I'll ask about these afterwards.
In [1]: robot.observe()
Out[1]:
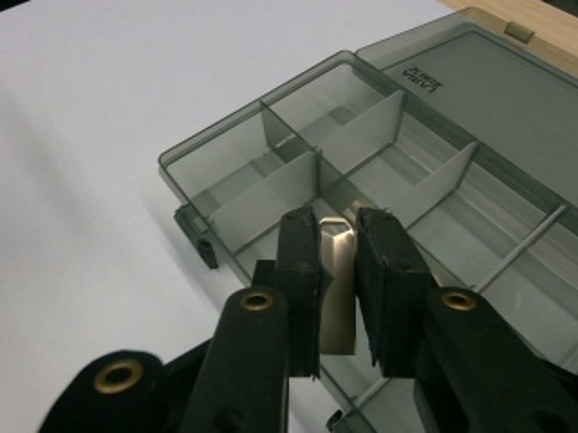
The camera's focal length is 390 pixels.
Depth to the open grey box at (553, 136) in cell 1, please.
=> 23.1 centimetres
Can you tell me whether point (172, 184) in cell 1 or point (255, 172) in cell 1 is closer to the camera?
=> point (172, 184) in cell 1
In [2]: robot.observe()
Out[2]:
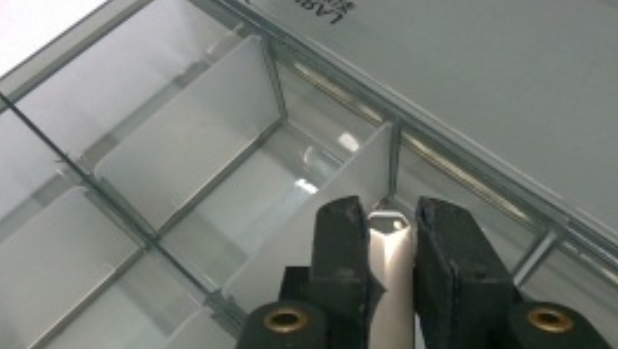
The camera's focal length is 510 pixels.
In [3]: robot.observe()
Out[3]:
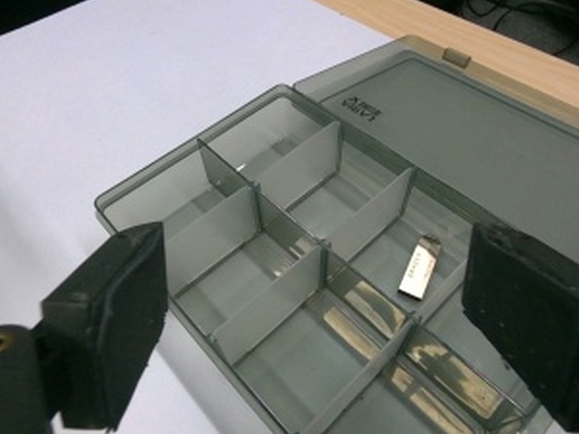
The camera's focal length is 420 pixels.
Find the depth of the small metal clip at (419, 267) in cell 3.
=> 21.7 centimetres
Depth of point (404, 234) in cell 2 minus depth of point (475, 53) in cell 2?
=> -9.2 centimetres
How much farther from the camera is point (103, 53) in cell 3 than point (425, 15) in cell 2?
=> 15.7 centimetres
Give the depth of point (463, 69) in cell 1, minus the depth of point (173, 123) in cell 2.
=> 11.7 centimetres
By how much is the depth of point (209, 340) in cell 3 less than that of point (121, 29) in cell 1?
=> 16.9 centimetres
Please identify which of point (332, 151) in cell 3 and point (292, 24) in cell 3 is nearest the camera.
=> point (332, 151) in cell 3
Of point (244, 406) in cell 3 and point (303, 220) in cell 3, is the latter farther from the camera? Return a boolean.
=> true
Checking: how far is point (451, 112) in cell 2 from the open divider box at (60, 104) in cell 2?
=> 12.5 centimetres
